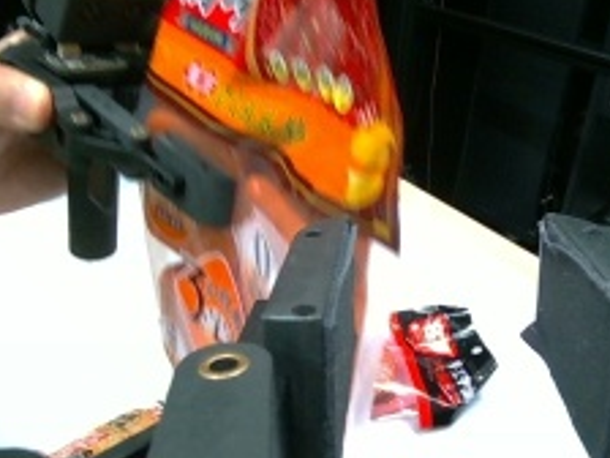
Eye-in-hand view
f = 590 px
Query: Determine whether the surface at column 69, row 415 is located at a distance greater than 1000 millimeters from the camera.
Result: No.
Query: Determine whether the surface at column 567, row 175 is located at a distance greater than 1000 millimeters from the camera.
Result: Yes.
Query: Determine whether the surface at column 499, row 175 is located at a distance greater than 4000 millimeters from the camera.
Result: No.
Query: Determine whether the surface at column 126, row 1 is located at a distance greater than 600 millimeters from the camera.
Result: No.
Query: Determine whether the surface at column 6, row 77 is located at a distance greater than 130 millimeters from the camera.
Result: Yes.
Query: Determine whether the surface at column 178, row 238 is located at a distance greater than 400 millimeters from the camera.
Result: No.
